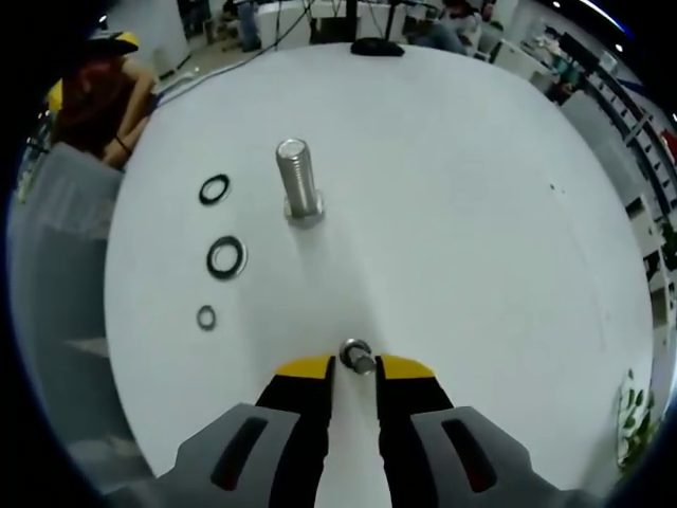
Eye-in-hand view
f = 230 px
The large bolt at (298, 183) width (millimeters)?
19 millimeters
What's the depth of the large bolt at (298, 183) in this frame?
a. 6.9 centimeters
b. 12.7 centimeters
b
